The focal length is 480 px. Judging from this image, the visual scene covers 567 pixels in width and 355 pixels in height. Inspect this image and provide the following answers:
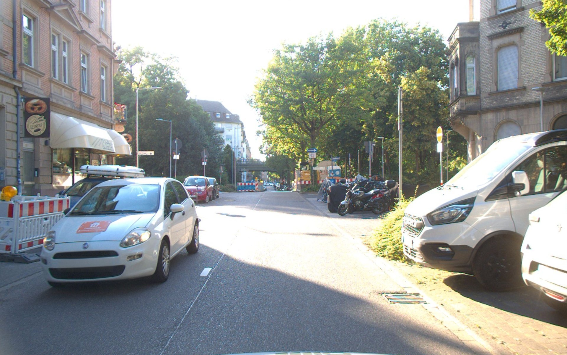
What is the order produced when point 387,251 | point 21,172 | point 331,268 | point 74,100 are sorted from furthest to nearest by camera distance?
point 74,100 > point 21,172 > point 387,251 > point 331,268

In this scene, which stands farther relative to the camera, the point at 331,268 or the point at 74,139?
the point at 74,139

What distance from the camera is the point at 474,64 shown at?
25769 millimetres

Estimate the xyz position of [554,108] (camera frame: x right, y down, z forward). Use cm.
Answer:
(1243, -295, 2223)

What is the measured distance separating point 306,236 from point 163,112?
50049mm

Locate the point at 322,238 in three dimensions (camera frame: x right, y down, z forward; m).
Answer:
(0.84, 1.49, 11.70)

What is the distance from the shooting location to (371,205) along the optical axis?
60.7 feet

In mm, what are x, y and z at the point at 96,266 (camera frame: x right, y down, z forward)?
(-2629, 1207, 6544)

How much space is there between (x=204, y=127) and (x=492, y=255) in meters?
56.9

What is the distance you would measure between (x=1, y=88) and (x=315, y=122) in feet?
91.3

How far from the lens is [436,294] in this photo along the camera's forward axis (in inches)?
246

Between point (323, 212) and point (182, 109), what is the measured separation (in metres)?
41.6

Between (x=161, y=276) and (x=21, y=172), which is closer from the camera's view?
(x=161, y=276)

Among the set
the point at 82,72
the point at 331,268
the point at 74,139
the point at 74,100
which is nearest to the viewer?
the point at 331,268

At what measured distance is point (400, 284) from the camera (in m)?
6.91

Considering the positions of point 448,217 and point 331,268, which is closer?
point 448,217

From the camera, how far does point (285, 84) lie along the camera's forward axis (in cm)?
3754

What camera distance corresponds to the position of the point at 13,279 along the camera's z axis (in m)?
7.58

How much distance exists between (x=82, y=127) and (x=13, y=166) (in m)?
3.94

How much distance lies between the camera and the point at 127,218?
705cm

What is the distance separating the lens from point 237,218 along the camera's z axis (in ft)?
56.9

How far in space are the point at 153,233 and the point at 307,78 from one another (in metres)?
29.3

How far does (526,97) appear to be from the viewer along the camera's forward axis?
76.4ft
